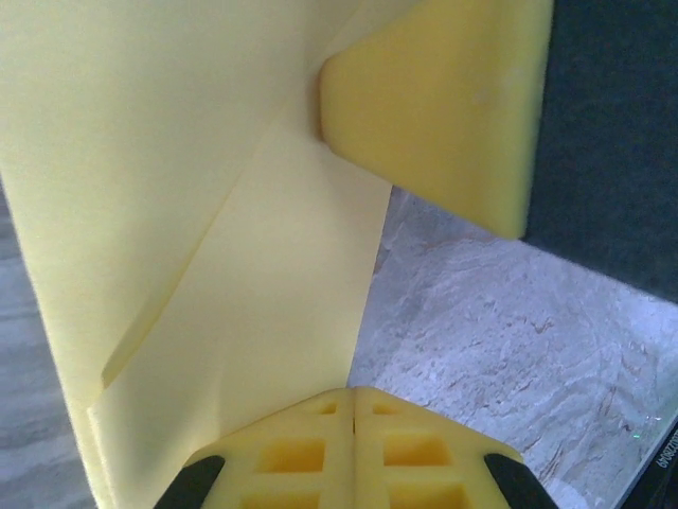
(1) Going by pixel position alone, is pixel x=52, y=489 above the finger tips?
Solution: No.
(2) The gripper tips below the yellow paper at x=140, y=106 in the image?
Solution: Yes.
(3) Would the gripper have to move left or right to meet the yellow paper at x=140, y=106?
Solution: For the yellow paper at x=140, y=106, it's left.
